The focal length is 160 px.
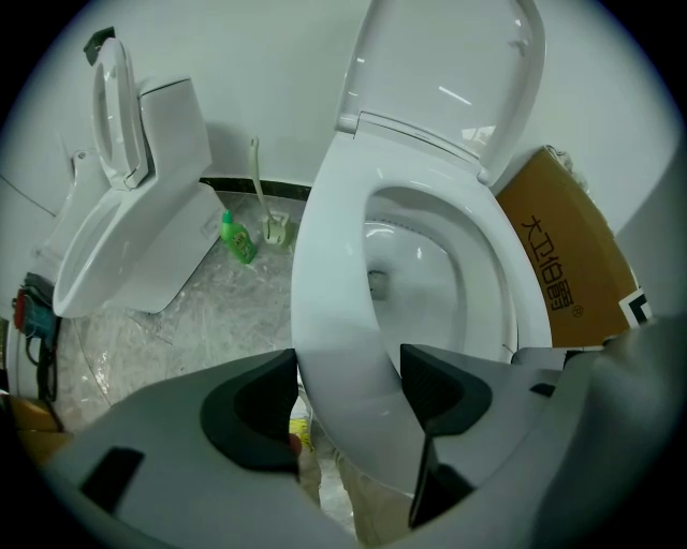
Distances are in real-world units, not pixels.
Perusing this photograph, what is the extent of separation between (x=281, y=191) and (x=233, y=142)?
0.323m

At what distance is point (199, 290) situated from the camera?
511 millimetres

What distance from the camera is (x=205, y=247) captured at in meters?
0.563

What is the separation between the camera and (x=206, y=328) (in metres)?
0.463

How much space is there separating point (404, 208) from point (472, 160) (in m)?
0.217

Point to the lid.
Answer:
(451, 76)

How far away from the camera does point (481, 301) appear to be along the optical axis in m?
0.226

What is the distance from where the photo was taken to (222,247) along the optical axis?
23.69 inches

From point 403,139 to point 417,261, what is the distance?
28.4 cm

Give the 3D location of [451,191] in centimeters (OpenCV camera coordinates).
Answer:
(19.3, -14.9, 24.8)

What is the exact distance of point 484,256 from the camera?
0.770ft

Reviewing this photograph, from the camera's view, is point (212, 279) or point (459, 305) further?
point (212, 279)

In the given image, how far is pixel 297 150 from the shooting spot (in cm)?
54.6

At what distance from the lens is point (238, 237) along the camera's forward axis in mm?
479

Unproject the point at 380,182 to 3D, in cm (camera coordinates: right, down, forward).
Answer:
(5.1, -13.1, 21.6)

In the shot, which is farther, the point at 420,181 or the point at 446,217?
the point at 446,217

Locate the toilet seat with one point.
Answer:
(323,269)

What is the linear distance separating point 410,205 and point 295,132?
21.02 inches

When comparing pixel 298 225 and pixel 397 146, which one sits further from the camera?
pixel 298 225
